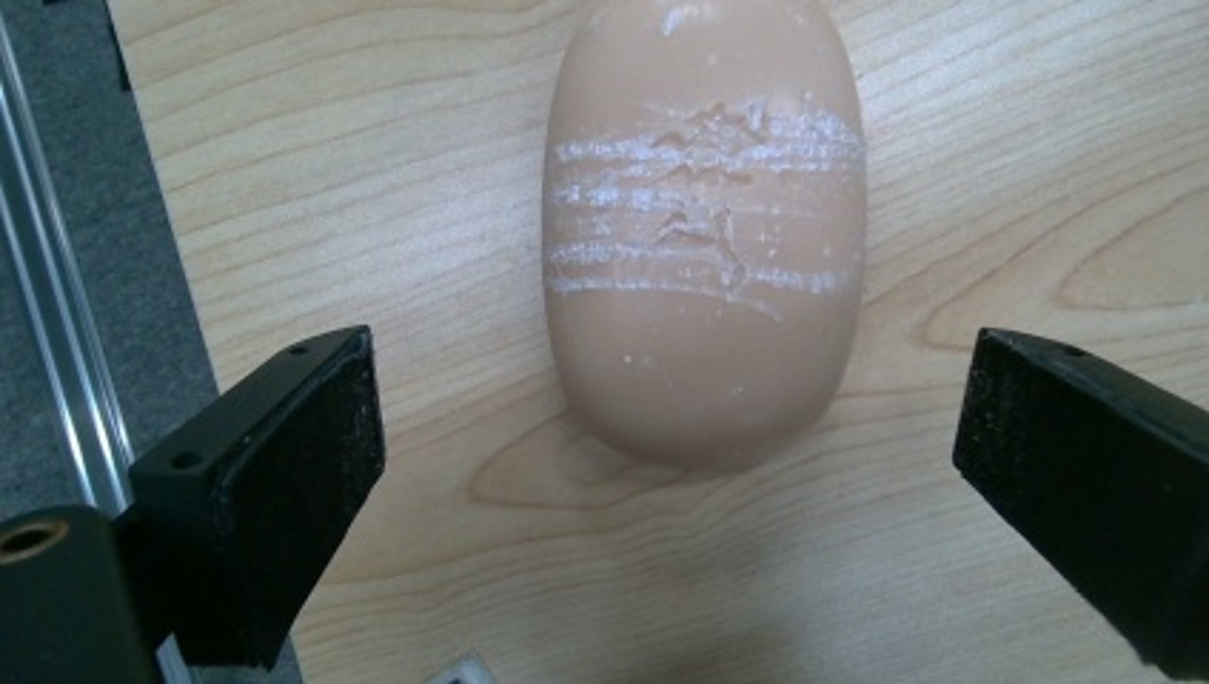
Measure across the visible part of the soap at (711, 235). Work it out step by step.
True span ≈ 5.5 cm
Opposite edges: (543, 235), (862, 235)
Span in pixels = 862 − 543 = 319 px
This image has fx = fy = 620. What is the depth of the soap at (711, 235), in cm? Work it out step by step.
Depth = focal length × true span / span in pixels = 620 × 5.5 / 319 = 10.7 cm
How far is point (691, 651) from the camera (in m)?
0.129
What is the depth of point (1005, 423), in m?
0.085
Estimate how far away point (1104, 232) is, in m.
0.125
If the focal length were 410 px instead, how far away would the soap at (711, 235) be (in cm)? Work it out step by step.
Depth = focal length × true span / span in pixels = 410 × 5.5 / 319 = 7.1 cm
